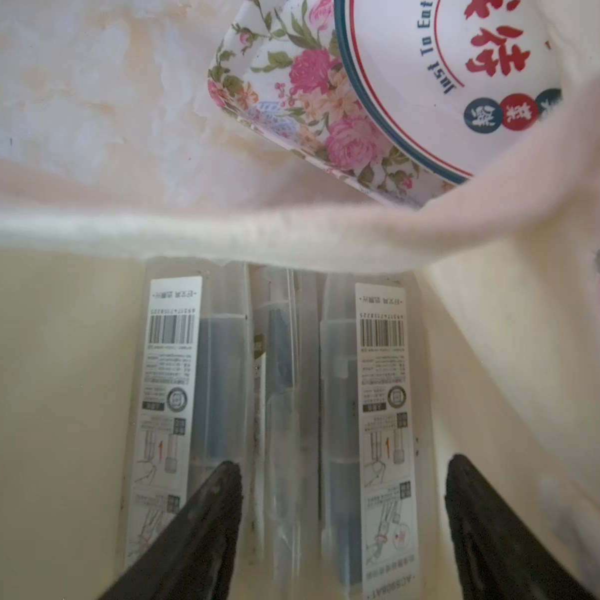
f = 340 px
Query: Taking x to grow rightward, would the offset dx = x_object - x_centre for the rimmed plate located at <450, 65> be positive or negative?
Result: positive
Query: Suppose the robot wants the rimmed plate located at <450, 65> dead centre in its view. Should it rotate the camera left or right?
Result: right
